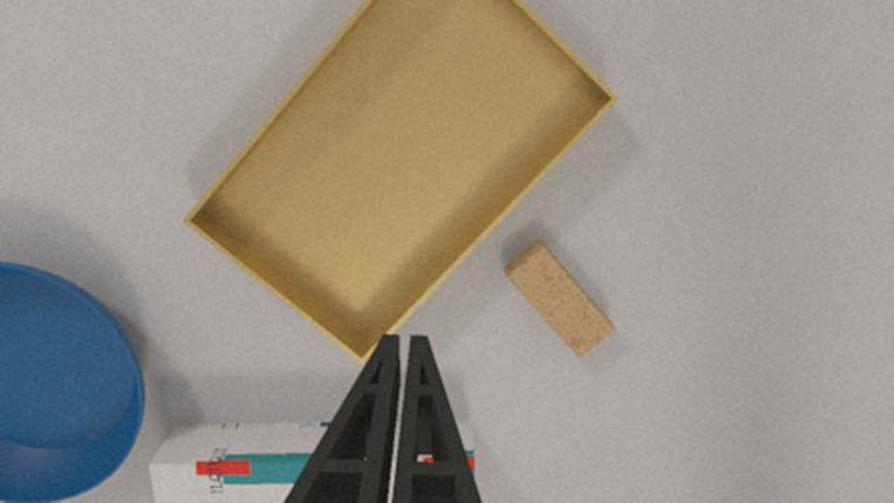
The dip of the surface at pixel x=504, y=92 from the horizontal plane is 0 degrees.
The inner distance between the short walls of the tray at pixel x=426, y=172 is 158 millimeters.
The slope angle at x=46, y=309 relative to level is 0 degrees.
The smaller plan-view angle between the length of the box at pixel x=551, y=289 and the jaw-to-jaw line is 48 degrees.
